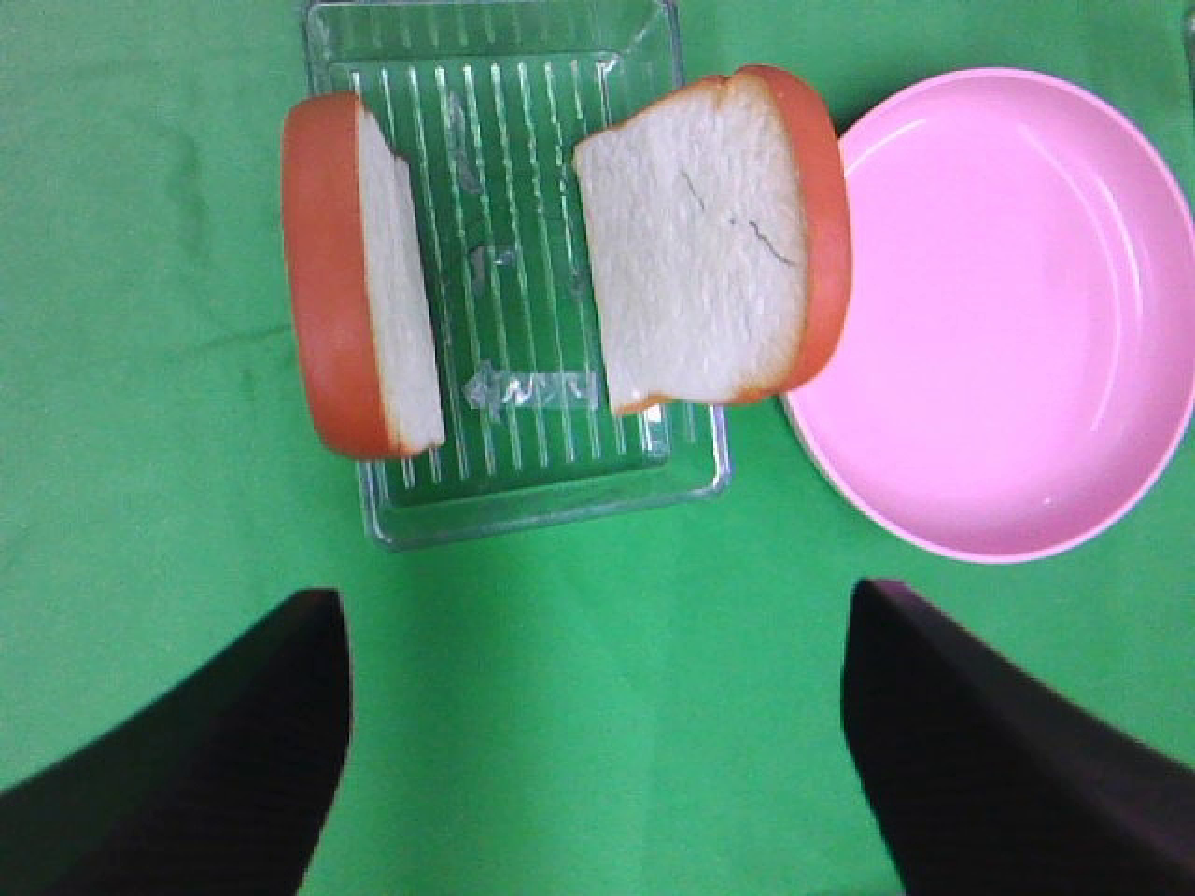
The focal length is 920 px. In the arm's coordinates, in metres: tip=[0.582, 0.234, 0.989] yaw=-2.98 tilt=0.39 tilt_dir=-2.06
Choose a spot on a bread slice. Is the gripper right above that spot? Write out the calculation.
Bread slice: pixel (359, 303)
Where the gripper would land: (427, 447)
Gap right in the image ~ -0.028 m
Gap up in the image ~ 0.050 m
Image right, in the arm's axes = (cos(yaw), sin(yaw)) = (cos(-2.98), sin(-2.98)) = (-0.987, -0.161)
Image up, in the arm's axes = (-sin(yaw), cos(yaw)) = (0.161, -0.987)
Move = gap right * image right + gap up * image up = -0.028 * (-0.987, -0.161) + 0.050 * (0.161, -0.987) = (0.036, -0.045) m
Goal = tip + move = (0.582, 0.234) + (0.036, -0.045) = (0.618, 0.189) m
Distance to move = sqrt(0.036**2 + (-0.045)**2) = 0.058 m
Lined up (within 0.02 m)? 0.058 >= 0.02, so no
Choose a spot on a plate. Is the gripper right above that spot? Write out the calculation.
Plate: pixel (998, 406)
Where the gripper would land: (427, 447)
Gap right in the image ~ 0.257 m
Gap up in the image ~ 0.018 m
Image right, in the arm's axes = (cos(yaw), sin(yaw)) = (cos(-2.98), sin(-2.98)) = (-0.987, -0.161)
Image up, in the arm's axes = (-sin(yaw), cos(yaw)) = (0.161, -0.987)
Move = gap right * image right + gap up * image up = 0.257 * (-0.987, -0.161) + 0.018 * (0.161, -0.987) = (-0.251, -0.059) m
Goal = tip + move = (0.582, 0.234) + (-0.251, -0.059) = (0.331, 0.175) m
Distance to move = sqrt((-0.251)**2 + (-0.059)**2) = 0.258 m
Lined up (within 0.02 m)? 0.258 >= 0.02, so no
